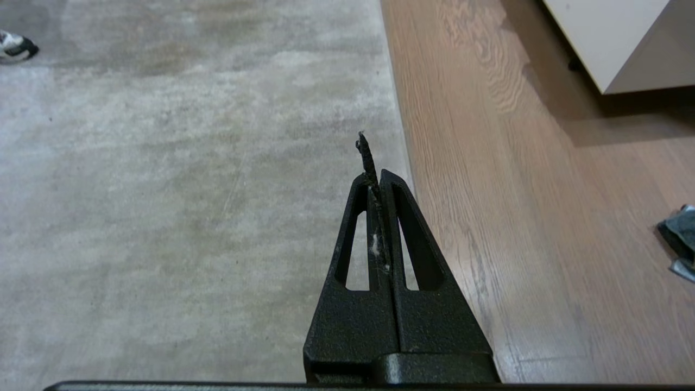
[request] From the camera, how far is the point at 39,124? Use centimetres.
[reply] Roughly 106.3 centimetres from the viewpoint.
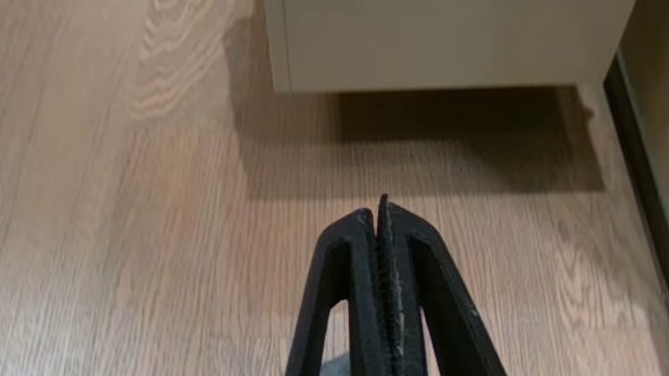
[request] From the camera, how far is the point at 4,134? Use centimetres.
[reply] Roughly 98.8 centimetres from the viewpoint.
